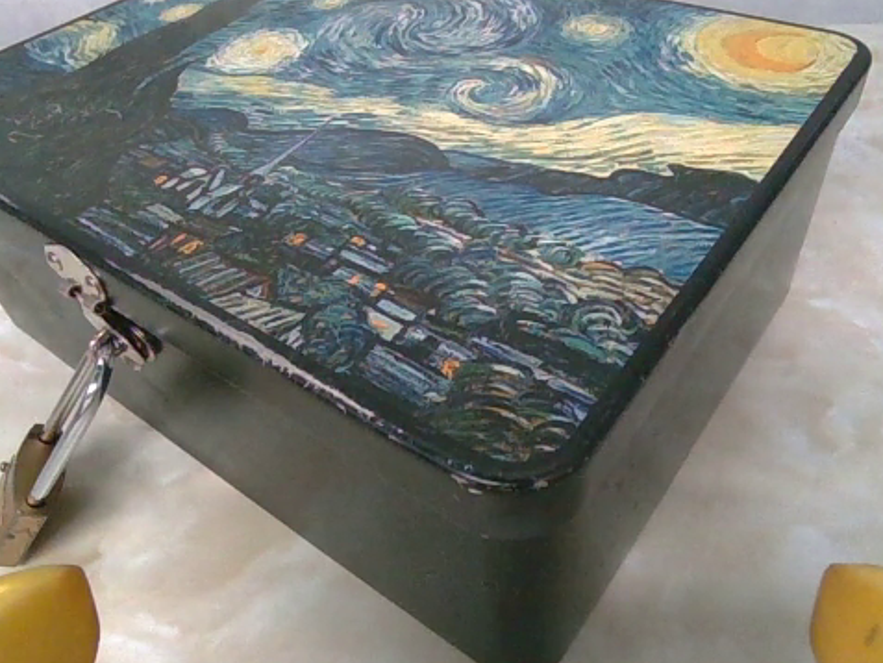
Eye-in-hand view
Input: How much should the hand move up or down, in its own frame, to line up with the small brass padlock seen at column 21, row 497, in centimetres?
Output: 4.9 cm down.
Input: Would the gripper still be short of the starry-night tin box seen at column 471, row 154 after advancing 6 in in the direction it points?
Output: No.
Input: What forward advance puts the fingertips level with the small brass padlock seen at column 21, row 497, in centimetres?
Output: About 8.2 cm.
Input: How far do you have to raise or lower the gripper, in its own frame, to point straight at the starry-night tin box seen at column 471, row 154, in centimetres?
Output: 3.5 cm up.
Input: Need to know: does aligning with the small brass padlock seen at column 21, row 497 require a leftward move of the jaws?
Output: Yes.
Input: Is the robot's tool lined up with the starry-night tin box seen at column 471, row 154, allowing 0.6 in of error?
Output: No.
